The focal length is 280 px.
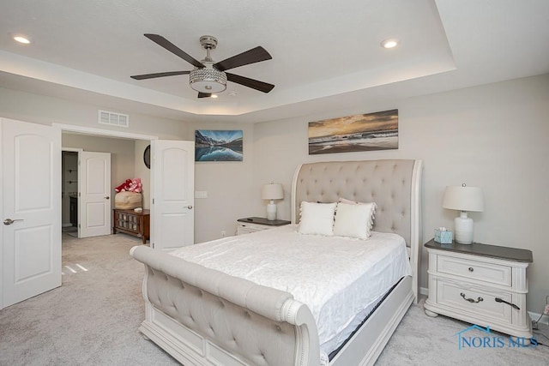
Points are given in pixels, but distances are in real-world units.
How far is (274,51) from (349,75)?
3.43 ft

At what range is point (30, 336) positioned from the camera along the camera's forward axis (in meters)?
2.37

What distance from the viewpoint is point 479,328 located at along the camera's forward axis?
251cm

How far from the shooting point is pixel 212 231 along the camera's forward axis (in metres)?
5.05

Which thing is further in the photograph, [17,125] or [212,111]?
[212,111]

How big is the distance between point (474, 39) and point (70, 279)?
5.09m

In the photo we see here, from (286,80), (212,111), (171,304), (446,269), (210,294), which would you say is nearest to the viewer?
(210,294)

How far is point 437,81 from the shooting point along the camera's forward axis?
2863 mm

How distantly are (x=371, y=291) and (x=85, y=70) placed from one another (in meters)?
3.74

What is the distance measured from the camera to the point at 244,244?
261 cm

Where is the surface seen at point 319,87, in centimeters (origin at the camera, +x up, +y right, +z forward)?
(120, 57, 351)

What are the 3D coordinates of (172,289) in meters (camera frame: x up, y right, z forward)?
(-0.79, -0.76, 2.08)

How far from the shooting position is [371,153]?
3723 millimetres

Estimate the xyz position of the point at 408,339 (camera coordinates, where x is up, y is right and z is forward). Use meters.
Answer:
(-1.31, 1.13, 2.35)

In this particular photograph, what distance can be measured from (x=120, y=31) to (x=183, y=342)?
2.54m

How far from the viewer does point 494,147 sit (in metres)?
2.87

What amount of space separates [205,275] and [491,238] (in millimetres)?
2936

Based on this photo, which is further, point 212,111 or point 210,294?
point 212,111

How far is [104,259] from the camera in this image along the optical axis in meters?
4.70

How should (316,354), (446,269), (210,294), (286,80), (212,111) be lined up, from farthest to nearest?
(212,111) → (286,80) → (446,269) → (210,294) → (316,354)

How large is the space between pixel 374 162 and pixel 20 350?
3852 millimetres

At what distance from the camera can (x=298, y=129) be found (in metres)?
4.43

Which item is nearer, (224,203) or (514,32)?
(514,32)
